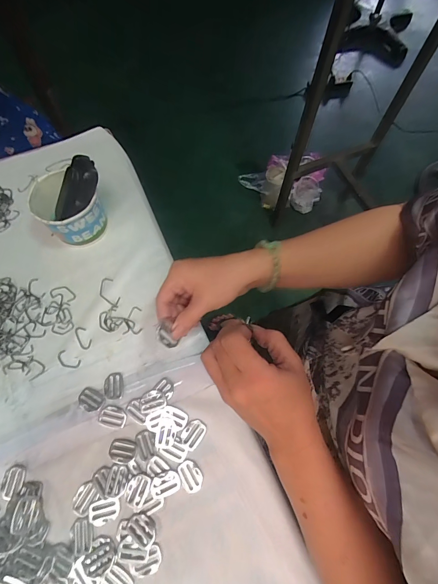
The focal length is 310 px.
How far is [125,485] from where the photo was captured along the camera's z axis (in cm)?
35.5

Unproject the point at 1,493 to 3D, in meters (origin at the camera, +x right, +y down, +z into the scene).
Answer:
(-0.251, 0.232, 0.352)

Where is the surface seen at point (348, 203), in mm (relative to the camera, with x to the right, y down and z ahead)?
(641, -435, 1510)

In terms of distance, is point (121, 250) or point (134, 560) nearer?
point (134, 560)

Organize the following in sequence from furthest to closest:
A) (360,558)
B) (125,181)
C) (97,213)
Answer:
(125,181)
(97,213)
(360,558)

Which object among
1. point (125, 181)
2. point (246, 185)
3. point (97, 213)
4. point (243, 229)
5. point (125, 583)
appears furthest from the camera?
point (243, 229)

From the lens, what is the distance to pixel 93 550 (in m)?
0.331

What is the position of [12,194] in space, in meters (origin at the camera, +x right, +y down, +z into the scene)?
(-0.347, -0.163, 0.513)

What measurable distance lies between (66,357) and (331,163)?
3.626ft

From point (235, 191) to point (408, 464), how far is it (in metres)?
1.353

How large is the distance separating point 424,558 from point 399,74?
2397 millimetres

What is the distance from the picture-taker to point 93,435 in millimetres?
376

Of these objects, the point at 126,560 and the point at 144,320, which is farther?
the point at 144,320

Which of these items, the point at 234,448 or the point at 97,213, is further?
the point at 97,213

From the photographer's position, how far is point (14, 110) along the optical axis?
686 mm

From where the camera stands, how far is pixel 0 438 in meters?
0.373

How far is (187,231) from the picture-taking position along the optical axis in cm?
157.7

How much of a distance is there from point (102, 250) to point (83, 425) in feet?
0.820

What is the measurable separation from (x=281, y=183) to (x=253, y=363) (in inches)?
48.67

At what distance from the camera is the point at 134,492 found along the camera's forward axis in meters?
0.352

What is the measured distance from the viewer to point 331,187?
147.9cm

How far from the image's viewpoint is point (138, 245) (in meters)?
0.487

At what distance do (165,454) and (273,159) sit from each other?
145.4 centimetres
